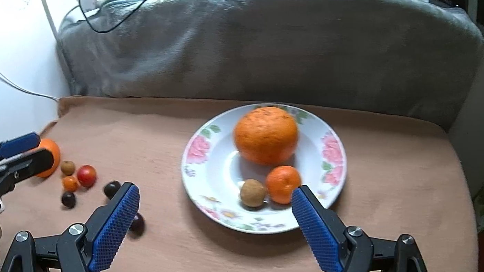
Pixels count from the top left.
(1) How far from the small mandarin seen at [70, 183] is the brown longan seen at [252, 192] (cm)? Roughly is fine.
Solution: roughly 26 cm
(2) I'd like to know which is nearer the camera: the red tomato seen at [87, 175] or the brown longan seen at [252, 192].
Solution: the brown longan
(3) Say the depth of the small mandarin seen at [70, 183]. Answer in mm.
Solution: roughly 261 mm
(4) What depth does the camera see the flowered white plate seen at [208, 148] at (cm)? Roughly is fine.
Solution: roughly 26 cm
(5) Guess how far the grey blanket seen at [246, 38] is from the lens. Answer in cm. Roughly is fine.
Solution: roughly 25 cm
